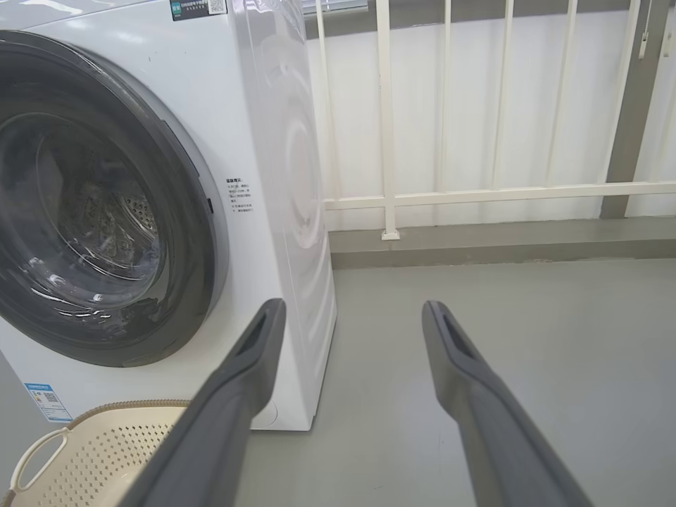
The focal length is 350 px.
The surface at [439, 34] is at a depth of 1088 mm.
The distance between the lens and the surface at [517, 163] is 1220 mm.
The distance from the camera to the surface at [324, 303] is 804 mm.
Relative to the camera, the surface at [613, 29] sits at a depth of 1035 mm.
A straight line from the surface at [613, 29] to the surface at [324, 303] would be 1254 mm long.
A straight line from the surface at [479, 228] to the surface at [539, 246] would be 232 mm long.
